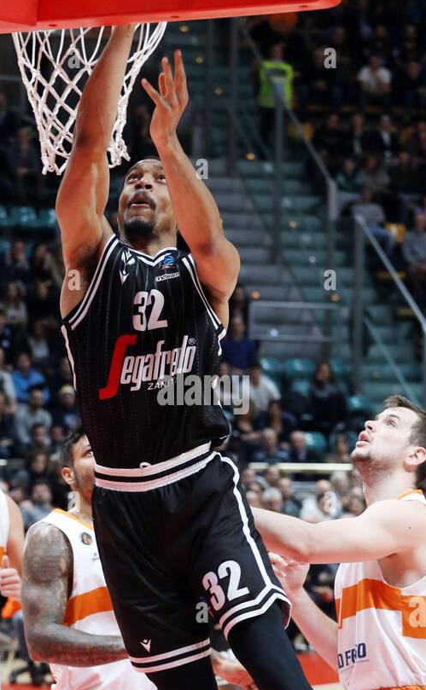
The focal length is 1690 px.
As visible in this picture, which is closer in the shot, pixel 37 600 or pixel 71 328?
pixel 71 328

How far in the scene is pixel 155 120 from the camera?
4528 millimetres

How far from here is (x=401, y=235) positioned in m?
21.9

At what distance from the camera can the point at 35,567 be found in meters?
6.03

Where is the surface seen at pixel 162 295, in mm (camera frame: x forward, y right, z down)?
(4606, -137, -135)

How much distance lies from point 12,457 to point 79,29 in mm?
10076

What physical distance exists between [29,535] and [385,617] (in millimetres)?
1439

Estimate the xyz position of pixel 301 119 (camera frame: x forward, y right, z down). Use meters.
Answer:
(23.15, 1.21, -3.06)

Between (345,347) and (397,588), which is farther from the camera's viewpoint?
(345,347)

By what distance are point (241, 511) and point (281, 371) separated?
554 inches

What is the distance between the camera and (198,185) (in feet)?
14.6

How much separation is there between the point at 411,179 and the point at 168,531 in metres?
18.3

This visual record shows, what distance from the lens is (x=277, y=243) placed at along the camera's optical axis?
19.8 meters

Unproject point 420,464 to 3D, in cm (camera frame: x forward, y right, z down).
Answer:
(571, 70, 40)

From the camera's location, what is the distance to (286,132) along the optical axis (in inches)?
811

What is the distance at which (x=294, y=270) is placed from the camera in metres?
19.6

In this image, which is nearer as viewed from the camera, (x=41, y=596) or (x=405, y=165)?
(x=41, y=596)

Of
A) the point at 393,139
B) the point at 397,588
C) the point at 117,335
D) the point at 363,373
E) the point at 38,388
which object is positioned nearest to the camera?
the point at 117,335

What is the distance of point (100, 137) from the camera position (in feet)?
15.3

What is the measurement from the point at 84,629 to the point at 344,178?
16571mm

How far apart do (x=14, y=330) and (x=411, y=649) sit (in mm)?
11559

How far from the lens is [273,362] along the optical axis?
61.5 ft

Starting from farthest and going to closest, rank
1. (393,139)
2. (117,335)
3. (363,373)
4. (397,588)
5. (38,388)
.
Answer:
(393,139) > (363,373) > (38,388) > (397,588) > (117,335)
